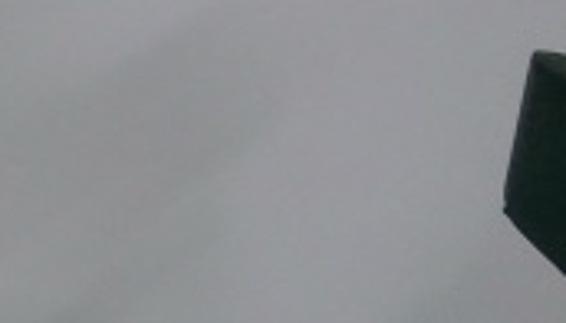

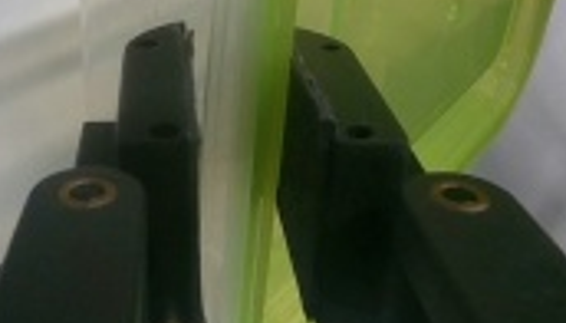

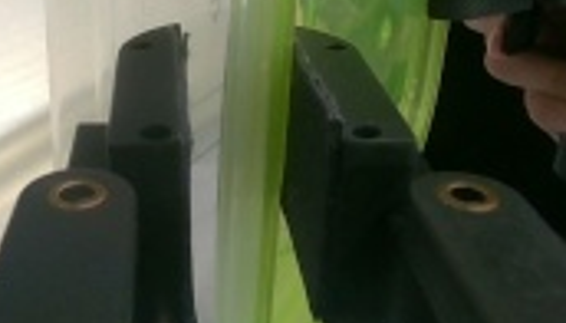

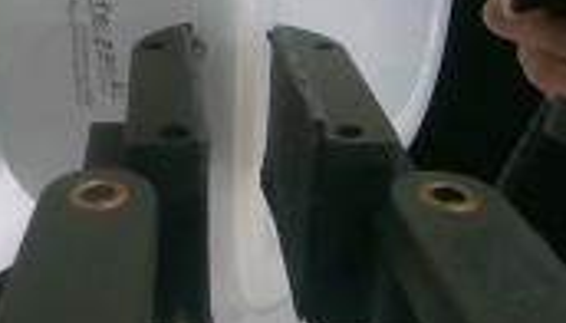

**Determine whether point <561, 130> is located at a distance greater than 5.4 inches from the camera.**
Yes

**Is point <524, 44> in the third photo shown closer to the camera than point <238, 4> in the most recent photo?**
No

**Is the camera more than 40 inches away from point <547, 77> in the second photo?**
No

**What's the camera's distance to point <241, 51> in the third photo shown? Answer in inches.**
3.9

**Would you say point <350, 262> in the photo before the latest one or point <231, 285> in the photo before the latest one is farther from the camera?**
point <231, 285> in the photo before the latest one

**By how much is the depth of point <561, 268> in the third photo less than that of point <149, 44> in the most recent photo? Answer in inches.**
1.3

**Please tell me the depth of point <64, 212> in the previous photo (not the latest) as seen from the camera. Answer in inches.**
2.7

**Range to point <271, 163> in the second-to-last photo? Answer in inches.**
4.1

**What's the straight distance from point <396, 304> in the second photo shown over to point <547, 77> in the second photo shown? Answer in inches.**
13.7

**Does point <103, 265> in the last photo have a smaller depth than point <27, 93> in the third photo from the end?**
Yes

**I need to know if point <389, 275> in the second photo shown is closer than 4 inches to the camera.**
Yes

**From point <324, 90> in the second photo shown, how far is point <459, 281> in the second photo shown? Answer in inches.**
1.4

